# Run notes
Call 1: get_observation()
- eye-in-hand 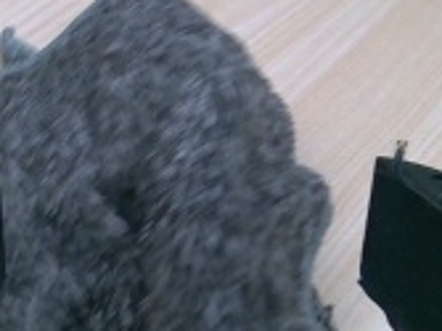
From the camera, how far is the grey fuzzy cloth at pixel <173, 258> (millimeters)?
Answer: Roughly 137 mm.
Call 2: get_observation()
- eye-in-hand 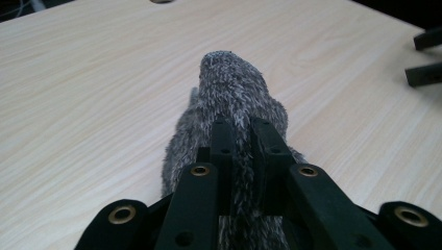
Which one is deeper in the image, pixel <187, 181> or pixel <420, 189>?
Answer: Pixel <420, 189>.
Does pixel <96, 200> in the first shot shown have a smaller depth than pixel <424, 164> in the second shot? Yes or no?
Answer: Yes.
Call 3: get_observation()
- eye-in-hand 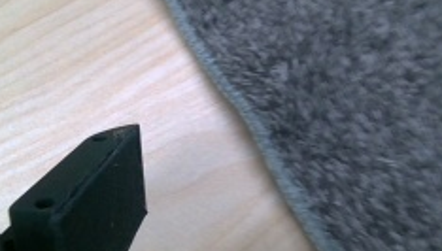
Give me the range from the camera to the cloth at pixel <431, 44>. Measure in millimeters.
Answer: Roughly 169 mm.
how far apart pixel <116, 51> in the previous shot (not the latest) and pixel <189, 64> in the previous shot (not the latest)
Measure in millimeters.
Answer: Roughly 102 mm.
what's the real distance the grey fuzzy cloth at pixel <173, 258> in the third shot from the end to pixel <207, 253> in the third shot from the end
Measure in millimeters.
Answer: Roughly 8 mm.
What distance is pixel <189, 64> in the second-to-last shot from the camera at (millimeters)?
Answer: Roughly 290 mm.
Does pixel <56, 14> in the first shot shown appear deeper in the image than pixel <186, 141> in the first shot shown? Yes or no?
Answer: Yes.
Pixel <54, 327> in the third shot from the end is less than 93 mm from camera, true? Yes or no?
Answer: No.
